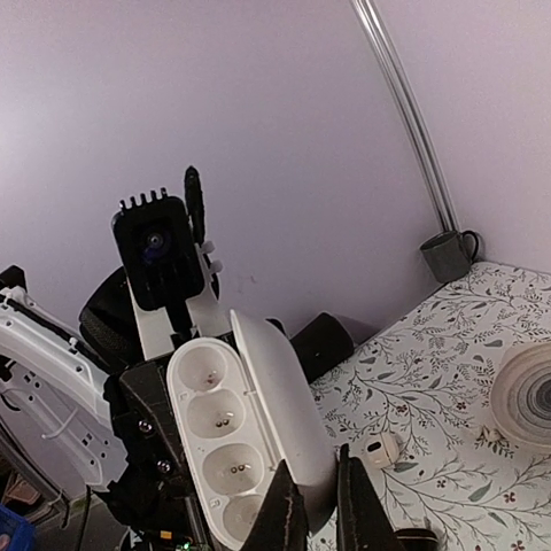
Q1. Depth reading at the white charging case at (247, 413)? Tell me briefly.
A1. Around 100 mm.

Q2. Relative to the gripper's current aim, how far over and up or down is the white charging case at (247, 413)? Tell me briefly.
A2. The move is 20 mm to the left and 10 mm up.

